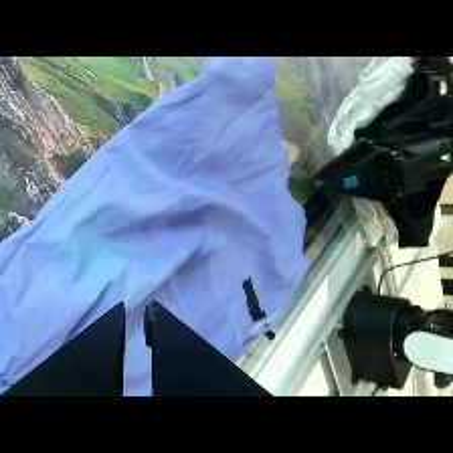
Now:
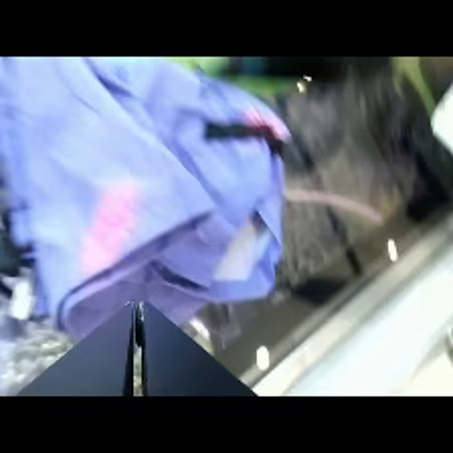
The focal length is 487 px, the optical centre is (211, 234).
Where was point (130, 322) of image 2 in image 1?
on the gripper
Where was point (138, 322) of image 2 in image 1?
on the gripper
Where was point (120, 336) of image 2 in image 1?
on the gripper
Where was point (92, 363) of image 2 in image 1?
on the gripper
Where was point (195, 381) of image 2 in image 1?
on the gripper
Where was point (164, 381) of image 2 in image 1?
on the gripper
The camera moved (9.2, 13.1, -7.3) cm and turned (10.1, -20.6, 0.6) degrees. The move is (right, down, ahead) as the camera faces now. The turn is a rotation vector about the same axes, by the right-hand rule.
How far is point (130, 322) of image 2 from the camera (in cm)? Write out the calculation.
Match in image 1: it moves with the camera, so can't triangulate
Depth ≈ 14.2 cm
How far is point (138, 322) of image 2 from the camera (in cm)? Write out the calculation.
Match in image 1: it moves with the camera, so can't triangulate
Depth ≈ 14.3 cm
